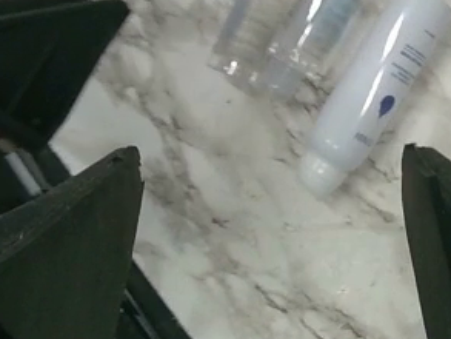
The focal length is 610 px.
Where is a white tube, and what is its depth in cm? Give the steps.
Location: (359, 110)
Edges: (345, 75), (397, 107)
Span in pixels = sqrt((397 - 345)^2 + (107 - 75)^2) = 61 px
Physical span ≈ 4.1 cm
Depth = focal length * physical span / span in pixels = 610 * 4.1 / 61 = 41.0 cm
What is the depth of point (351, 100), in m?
0.40
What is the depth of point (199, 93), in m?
0.49
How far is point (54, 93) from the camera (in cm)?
29.4
